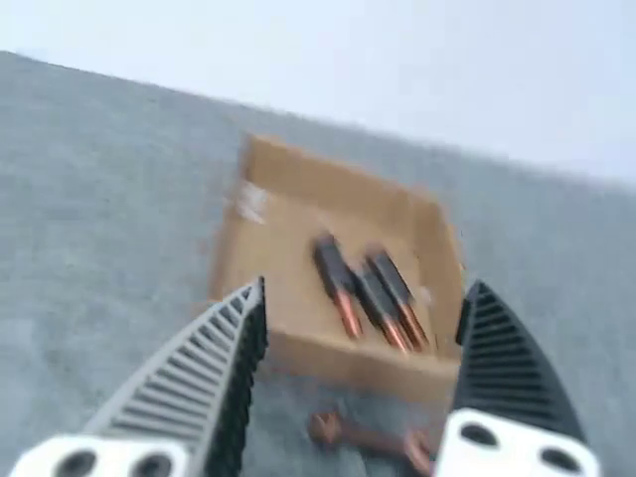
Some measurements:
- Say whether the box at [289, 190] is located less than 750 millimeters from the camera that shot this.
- yes
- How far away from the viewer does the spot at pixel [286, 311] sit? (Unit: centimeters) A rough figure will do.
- roughly 29 centimeters
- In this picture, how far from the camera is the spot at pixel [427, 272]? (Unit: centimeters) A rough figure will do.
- roughly 35 centimeters
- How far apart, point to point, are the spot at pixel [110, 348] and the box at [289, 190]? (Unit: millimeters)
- roughly 177 millimeters
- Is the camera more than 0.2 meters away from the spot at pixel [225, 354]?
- no
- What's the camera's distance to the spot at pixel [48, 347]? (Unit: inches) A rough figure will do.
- roughly 9 inches
